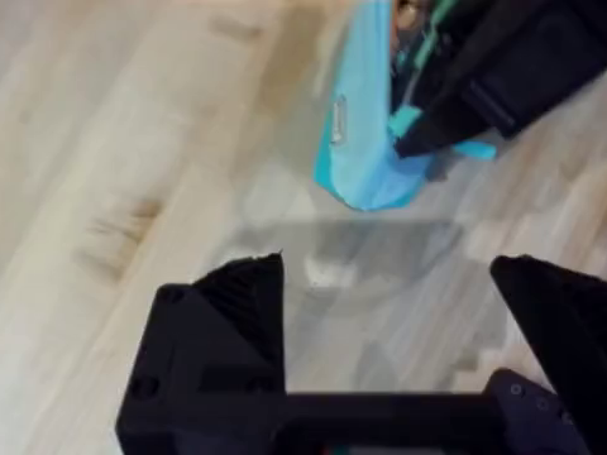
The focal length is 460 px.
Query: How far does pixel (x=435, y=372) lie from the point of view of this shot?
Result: 351 millimetres
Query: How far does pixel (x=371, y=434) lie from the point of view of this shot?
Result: 92 millimetres
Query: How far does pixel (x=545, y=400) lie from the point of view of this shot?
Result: 336 millimetres
